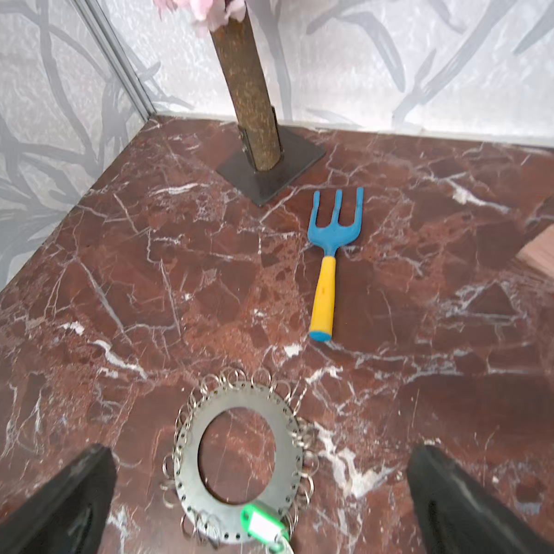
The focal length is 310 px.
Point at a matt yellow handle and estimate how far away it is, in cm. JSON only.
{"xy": [323, 304], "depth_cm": 36.4}
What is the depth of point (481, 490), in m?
0.07
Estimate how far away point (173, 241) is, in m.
0.52
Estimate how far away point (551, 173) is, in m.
0.39
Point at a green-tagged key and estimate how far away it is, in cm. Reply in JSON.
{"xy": [261, 526], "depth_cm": 28.4}
